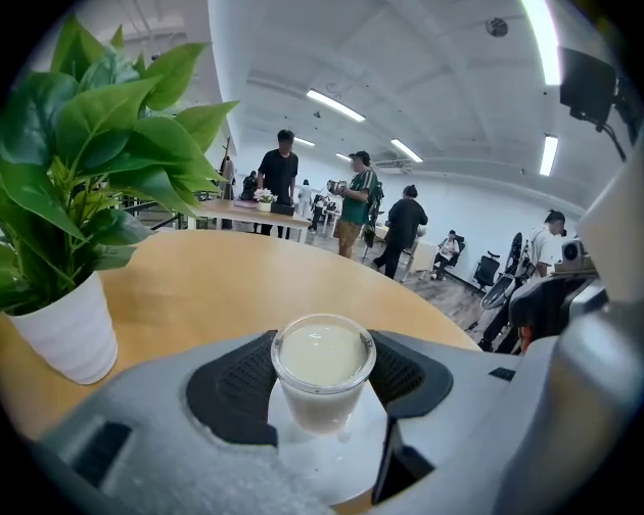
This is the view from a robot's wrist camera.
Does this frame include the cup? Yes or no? yes
